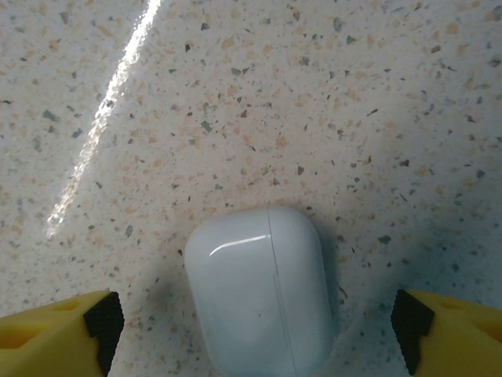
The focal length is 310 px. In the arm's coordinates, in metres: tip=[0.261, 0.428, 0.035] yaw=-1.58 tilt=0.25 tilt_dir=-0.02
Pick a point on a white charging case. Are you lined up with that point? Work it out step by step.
White charging case: pixel (255, 291)
Going straight down, the gripper lands at: (256, 303)
Offset right in the image: about 0.000 m
Offset up in the image: about 0.004 m
Image right, in the arm's axes = (cos(yaw), sin(yaw)) = (cos(-1.58), sin(-1.58)) = (-0.009, -1.000)
Image up, in the arm's axes = (-sin(yaw), cos(yaw)) = (1.000, -0.009)
Move = offset right * image right + offset up * image up = 0.000 * (-0.009, -1.000) + 0.004 * (1.000, -0.009) = (0.004, 0.000) m
New position = tip + move = (0.261, 0.428) + (0.004, 0.000) = (0.265, 0.428) m
Distance to move = sqrt(0.004^2 + 0.000^2) = 0.004 m
Lined up (within 0.02 m)? 0.004 < 0.02, so yes
